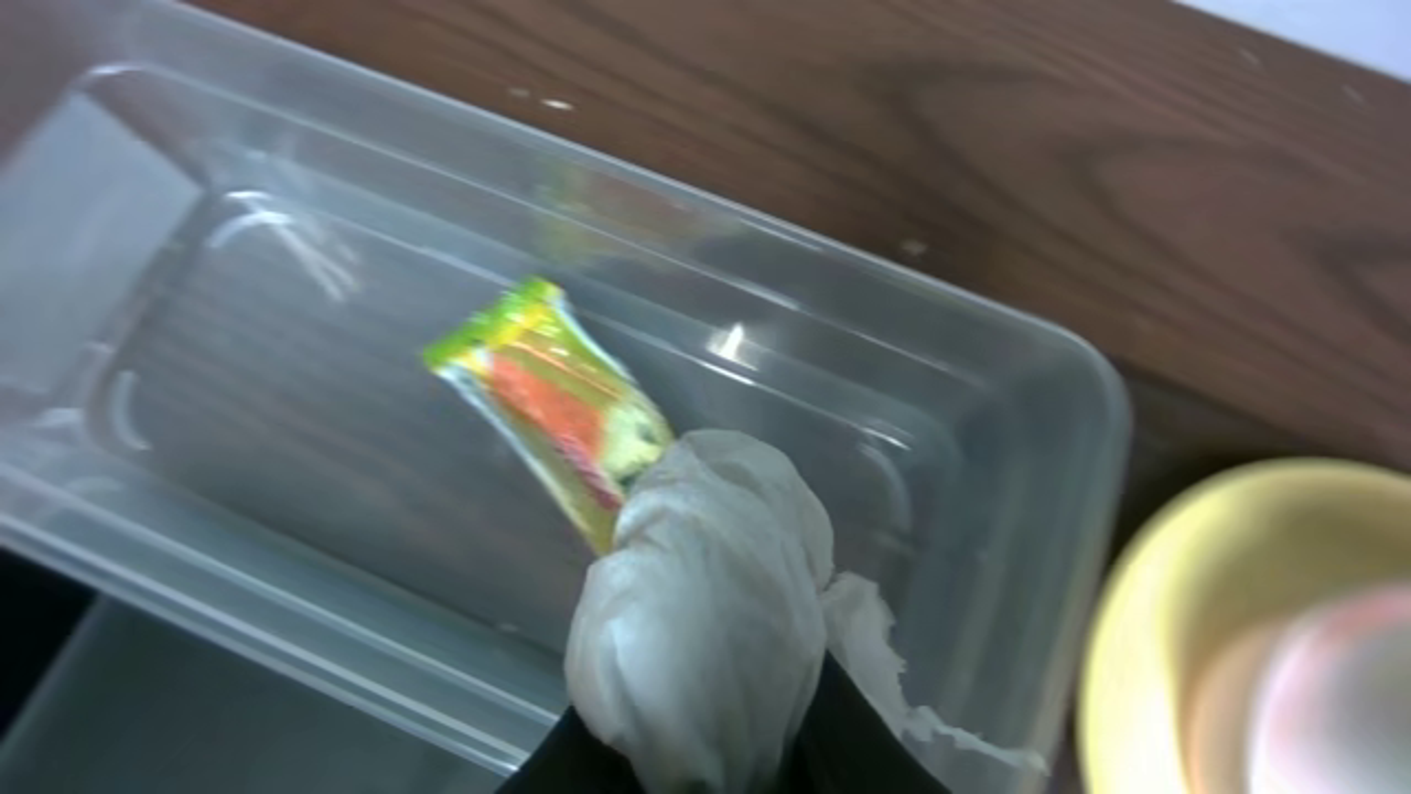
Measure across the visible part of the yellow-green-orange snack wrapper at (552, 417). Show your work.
Physical size: about 4.5 cm
Opposite edges: (517, 449), (614, 363)
Size in the image = sqrt((614 - 517)^2 + (449 - 363)^2) = 130 px
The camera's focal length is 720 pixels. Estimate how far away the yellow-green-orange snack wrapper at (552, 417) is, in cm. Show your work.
Depth = focal length * physical size / size in the image = 720 * 4.5 / 130 = 24.9 cm
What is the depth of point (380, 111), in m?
0.203
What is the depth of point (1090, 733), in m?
0.226
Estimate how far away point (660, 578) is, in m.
0.074
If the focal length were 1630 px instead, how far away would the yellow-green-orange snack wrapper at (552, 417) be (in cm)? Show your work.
Depth = focal length * physical size / size in the image = 1630 * 4.5 / 130 = 56.4 cm
